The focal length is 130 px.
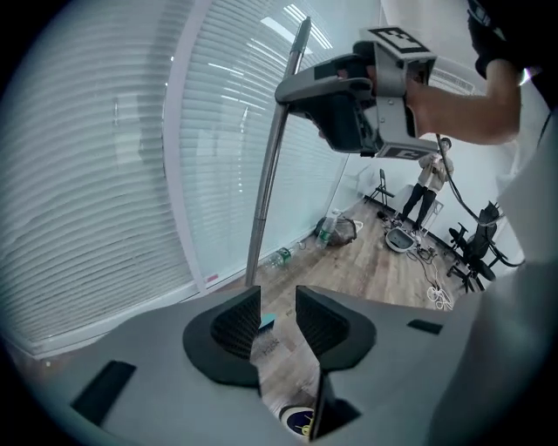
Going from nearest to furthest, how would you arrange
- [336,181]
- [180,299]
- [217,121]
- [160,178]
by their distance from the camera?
[160,178] < [217,121] < [180,299] < [336,181]

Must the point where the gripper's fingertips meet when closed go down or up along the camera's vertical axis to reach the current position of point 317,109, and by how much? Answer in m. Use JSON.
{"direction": "up", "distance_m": 0.198}

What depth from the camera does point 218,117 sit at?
0.249 meters

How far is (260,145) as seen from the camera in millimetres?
381

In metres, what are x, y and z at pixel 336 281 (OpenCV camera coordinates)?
(0.348, 0.366, 0.731)

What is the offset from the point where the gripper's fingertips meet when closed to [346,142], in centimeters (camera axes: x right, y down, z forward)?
(7.7, -15.7, 3.4)

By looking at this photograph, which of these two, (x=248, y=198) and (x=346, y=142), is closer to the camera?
(x=346, y=142)

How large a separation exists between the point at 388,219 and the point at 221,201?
102.73 inches

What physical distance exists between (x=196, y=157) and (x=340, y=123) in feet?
1.016

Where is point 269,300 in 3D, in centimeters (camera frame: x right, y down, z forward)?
(-4.8, 37.0, 56.3)

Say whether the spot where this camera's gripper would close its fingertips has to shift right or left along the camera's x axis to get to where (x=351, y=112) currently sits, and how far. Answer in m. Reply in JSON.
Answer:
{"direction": "right", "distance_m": 0.079}

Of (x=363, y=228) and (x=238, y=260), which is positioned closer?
(x=238, y=260)

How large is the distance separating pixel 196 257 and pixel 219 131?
39.9cm

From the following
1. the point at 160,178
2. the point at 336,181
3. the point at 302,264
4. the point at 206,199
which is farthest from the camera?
the point at 336,181

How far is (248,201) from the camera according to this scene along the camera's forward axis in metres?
0.467

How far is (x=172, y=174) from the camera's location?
23.4 centimetres

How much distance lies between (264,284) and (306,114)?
26.89 inches

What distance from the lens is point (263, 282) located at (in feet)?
2.099

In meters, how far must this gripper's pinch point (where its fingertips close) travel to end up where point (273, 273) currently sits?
0.639

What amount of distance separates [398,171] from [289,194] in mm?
3102

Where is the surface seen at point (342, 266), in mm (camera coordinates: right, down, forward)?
(437, 309, 853)

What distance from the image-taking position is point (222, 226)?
43.8cm

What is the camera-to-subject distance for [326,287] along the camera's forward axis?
26.92 inches

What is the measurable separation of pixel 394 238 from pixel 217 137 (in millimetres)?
1911

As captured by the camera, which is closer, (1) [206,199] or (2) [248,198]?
(1) [206,199]

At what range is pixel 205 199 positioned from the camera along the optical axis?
0.342m

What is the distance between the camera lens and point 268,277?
67.3cm
